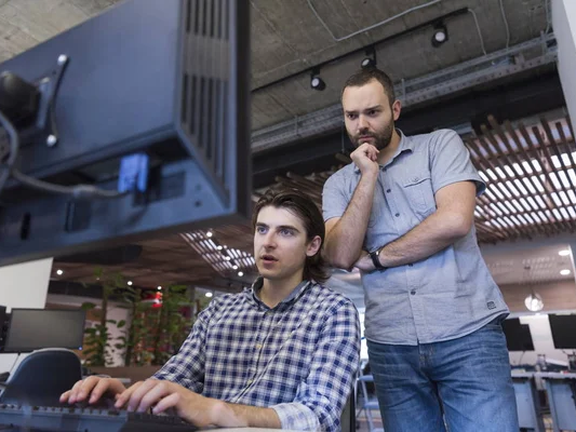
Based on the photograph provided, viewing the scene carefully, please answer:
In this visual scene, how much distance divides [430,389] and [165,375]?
2.35 feet

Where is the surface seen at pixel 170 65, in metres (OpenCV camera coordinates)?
(-0.14, -0.18, 0.54)

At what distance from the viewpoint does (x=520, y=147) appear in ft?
16.7

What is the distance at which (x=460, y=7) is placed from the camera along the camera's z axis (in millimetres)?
3886

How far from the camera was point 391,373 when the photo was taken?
1301 millimetres

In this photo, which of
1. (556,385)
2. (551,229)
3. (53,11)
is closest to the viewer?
(53,11)

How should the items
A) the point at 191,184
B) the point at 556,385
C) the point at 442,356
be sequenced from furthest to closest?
the point at 556,385
the point at 442,356
the point at 191,184

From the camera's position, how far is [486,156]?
536 cm

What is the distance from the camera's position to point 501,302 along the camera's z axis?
1288mm

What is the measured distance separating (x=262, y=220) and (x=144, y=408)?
0.75 meters

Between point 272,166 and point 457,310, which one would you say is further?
point 272,166

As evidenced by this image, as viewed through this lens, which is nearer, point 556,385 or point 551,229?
point 556,385

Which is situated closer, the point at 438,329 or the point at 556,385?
the point at 438,329

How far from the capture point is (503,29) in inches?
161

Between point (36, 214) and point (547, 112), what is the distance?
520cm

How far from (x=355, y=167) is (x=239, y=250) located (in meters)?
8.17

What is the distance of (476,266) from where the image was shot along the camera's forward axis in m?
1.34

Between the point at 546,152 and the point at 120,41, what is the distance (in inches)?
222

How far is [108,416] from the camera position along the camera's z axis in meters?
0.56

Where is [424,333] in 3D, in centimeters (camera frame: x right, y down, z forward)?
(37, 32, 126)

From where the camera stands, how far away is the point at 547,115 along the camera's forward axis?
4785 millimetres

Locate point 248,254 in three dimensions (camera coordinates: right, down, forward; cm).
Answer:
(-87, 84, 1010)

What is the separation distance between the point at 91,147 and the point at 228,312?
88 centimetres
